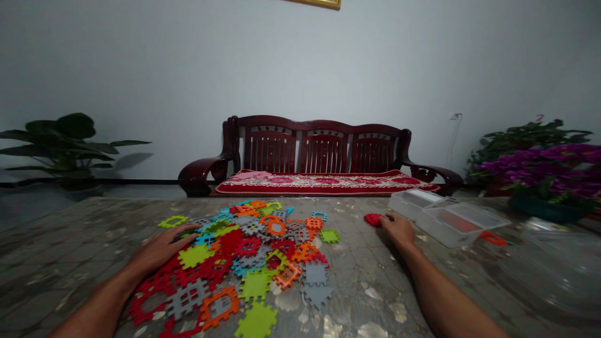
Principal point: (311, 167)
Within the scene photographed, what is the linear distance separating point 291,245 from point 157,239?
0.970ft

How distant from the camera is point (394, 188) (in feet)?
3.524

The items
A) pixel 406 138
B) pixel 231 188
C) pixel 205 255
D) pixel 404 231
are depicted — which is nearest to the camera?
pixel 205 255

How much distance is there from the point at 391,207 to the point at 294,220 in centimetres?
39.0

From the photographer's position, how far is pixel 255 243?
348 mm

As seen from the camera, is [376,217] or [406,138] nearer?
[376,217]

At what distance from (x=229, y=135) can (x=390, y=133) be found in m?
1.512

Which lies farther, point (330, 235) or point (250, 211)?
point (250, 211)

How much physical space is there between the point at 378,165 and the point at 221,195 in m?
1.418

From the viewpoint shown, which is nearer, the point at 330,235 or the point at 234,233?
the point at 234,233

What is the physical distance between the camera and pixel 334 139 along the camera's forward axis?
1414 millimetres

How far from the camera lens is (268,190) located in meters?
0.934

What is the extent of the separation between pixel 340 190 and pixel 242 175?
2.553 feet

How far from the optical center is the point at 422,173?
4.384 feet

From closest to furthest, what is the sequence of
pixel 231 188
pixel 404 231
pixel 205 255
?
1. pixel 205 255
2. pixel 404 231
3. pixel 231 188

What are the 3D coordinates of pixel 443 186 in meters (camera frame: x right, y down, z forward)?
(0.970, 0.186, 1.086)

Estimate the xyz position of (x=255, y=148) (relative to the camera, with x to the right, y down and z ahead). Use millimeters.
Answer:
(-510, -223, 1326)

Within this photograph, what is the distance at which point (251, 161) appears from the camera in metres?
1.339

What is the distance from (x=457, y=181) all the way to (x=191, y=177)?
1757 millimetres

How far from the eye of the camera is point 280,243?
1.219 ft

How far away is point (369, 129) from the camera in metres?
1.433

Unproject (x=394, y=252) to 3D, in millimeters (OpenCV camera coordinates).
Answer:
(210, 290, 376)

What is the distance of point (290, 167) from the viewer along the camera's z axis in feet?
4.563
